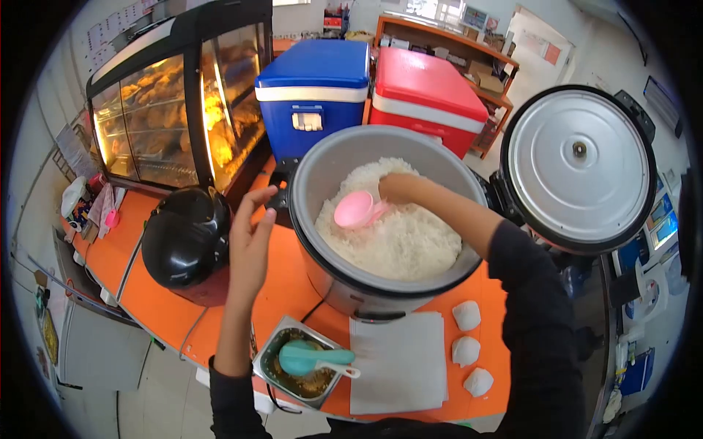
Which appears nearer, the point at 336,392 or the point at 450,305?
the point at 336,392

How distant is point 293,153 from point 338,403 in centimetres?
69.8

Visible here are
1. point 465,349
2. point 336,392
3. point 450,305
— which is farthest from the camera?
point 450,305

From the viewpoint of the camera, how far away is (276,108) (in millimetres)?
547

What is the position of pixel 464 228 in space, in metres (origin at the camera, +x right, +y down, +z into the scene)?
(0.151, 0.004, 0.275)

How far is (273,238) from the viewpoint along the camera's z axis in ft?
2.026

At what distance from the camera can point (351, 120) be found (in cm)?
58.0

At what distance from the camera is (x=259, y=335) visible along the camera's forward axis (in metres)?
0.538

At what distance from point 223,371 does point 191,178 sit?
63.5 cm

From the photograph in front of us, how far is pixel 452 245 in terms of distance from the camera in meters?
0.403

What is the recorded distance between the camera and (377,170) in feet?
1.750

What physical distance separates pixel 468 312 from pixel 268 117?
79.9cm

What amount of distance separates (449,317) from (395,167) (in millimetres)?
438

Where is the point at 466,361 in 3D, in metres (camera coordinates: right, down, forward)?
(0.325, 0.384, 0.487)

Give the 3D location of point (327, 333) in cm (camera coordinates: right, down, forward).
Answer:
(-6.3, 28.1, 53.9)

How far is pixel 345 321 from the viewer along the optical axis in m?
0.547

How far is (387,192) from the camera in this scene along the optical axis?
0.408 m

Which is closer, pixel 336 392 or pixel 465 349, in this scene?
pixel 336 392

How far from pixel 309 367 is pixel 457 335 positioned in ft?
1.351

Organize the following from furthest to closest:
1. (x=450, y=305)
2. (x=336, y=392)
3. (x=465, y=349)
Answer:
(x=450, y=305)
(x=465, y=349)
(x=336, y=392)

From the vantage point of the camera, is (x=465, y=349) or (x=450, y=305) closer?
(x=465, y=349)

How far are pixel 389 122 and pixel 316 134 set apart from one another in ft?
0.715

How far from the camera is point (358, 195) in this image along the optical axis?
20.59 inches
